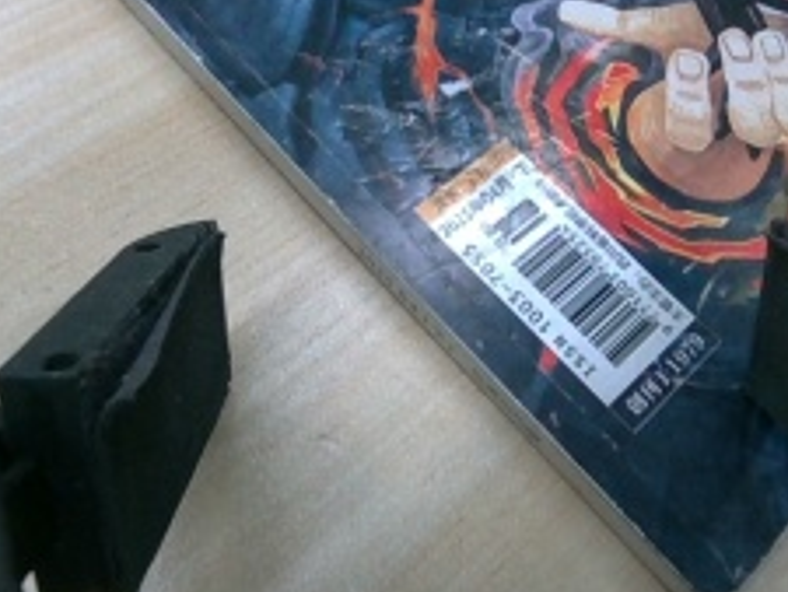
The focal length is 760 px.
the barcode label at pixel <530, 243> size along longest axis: 5 cm
